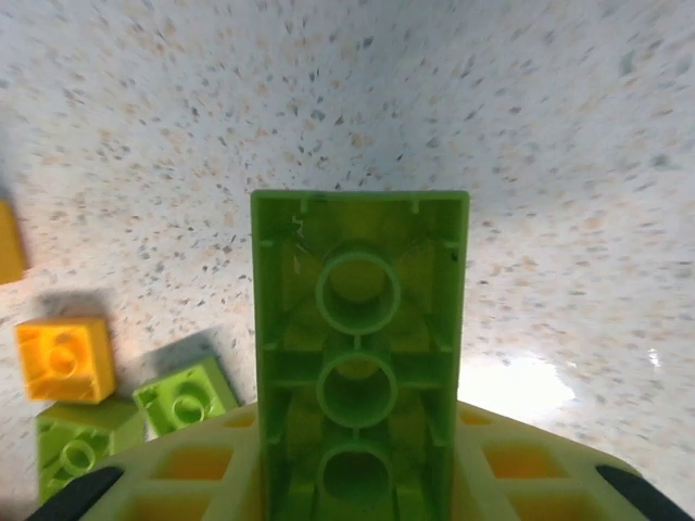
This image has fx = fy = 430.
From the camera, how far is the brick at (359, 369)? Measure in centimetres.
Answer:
approx. 8 centimetres
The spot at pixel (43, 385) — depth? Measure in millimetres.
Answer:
approx. 167 millimetres
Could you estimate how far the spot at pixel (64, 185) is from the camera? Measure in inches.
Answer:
approx. 6 inches
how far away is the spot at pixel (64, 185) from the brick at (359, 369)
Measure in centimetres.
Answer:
approx. 15 centimetres
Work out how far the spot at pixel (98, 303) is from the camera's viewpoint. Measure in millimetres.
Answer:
approx. 170 millimetres
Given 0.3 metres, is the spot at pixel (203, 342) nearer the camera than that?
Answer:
yes
